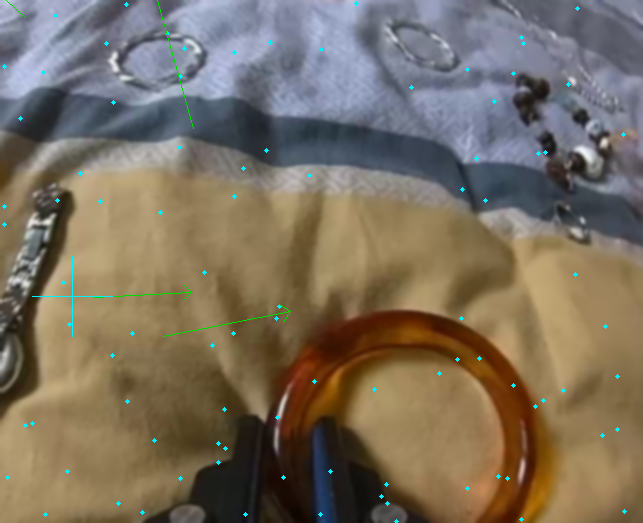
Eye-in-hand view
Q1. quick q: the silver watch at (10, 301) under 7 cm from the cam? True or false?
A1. false

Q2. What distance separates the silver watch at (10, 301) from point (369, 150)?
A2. ~13.0 cm

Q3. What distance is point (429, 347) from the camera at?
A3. ~12.3 cm

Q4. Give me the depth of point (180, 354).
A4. ~10.4 cm

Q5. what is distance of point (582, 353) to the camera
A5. ~13.3 cm

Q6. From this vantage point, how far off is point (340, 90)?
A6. ~17.5 cm

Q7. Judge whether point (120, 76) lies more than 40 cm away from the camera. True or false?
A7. false

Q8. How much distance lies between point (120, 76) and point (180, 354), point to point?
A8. ~11.9 cm

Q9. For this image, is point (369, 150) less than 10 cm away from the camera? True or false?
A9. false

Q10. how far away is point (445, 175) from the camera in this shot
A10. ~16.5 cm

